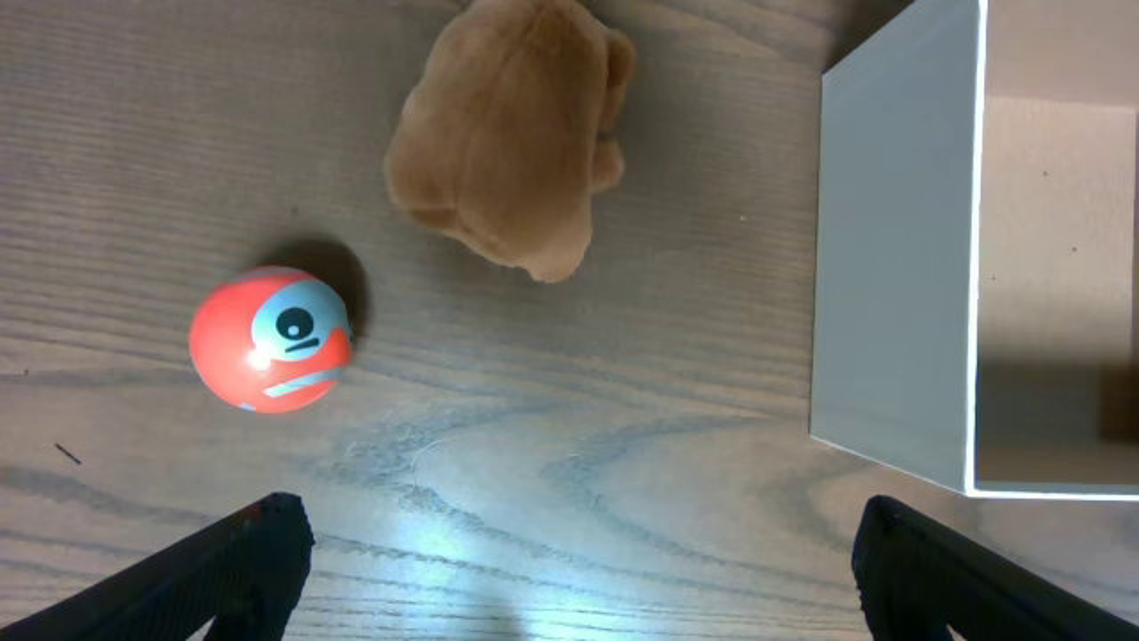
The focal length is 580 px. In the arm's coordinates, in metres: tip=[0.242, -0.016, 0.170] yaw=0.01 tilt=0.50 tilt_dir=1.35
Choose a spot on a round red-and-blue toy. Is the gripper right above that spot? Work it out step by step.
Round red-and-blue toy: pixel (271, 332)
Spot straight below the gripper: (525, 402)
Gap right in the image: about -0.097 m
Gap up in the image: about 0.032 m
Image right, in the arm's axes = (cos(yaw), sin(yaw)) = (cos(0.01), sin(0.01)) = (1.000, 0.010)
Image up, in the arm's axes = (-sin(yaw), cos(yaw)) = (-0.010, 1.000)
Move = gap right * image right + gap up * image up = -0.097 * (1.000, 0.010) + 0.032 * (-0.010, 1.000) = (-0.097, 0.031) m
Goal = tip + move = (0.242, -0.016) + (-0.097, 0.031) = (0.145, 0.015) m
Length of the move = sqrt((-0.097)^2 + 0.031^2) = 0.102 m
Lined up (within 0.02 m)? 0.102 >= 0.02, so no
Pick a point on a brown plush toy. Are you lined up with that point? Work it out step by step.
Brown plush toy: pixel (504, 152)
Spot straight below the gripper: (525, 402)
Gap right in the image: about -0.012 m
Gap up in the image: about 0.096 m
Image right, in the arm's axes = (cos(yaw), sin(yaw)) = (cos(0.01), sin(0.01)) = (1.000, 0.010)
Image up, in the arm's axes = (-sin(yaw), cos(yaw)) = (-0.010, 1.000)
Move = gap right * image right + gap up * image up = -0.012 * (1.000, 0.010) + 0.096 * (-0.010, 1.000) = (-0.013, 0.096) m
Goal = tip + move = (0.242, -0.016) + (-0.013, 0.096) = (0.229, 0.080) m
Length of the move = sqrt((-0.013)^2 + 0.096^2) = 0.097 m
Lined up (within 0.02 m)? 0.097 >= 0.02, so no
